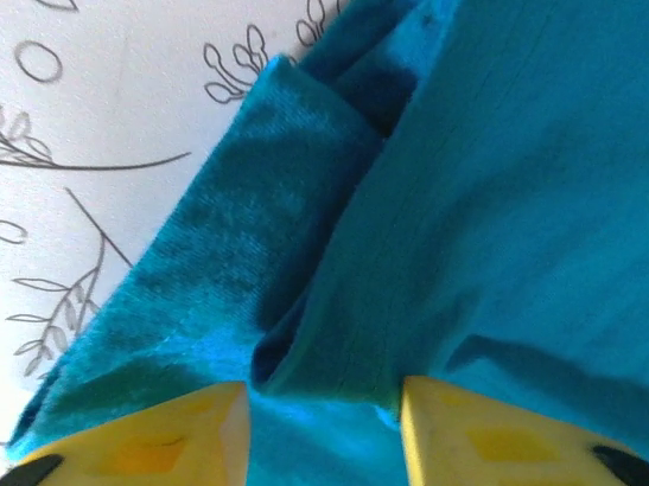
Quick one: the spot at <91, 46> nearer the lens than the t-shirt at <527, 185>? Yep.
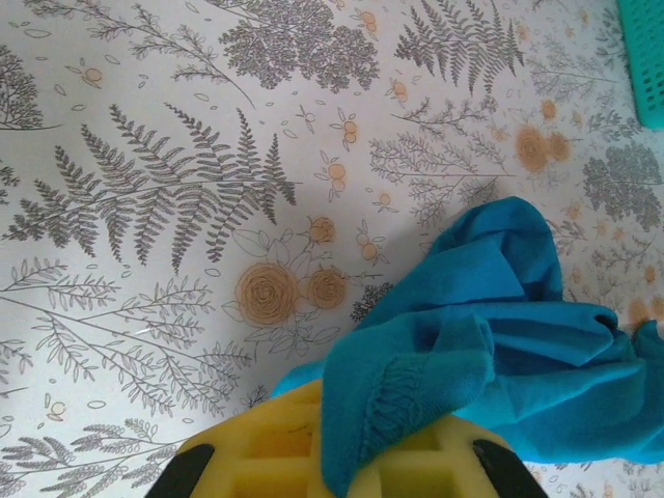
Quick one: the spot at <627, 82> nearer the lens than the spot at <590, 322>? Nope.
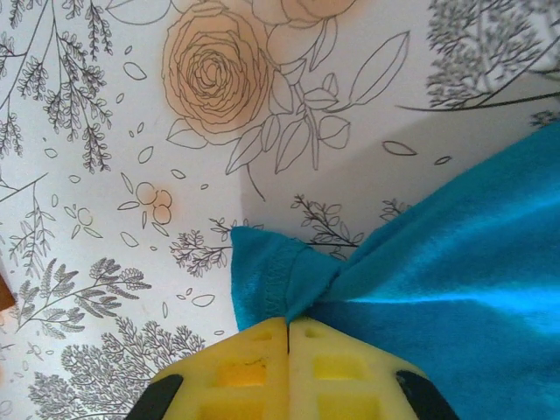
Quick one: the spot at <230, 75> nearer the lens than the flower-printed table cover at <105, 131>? Yep.
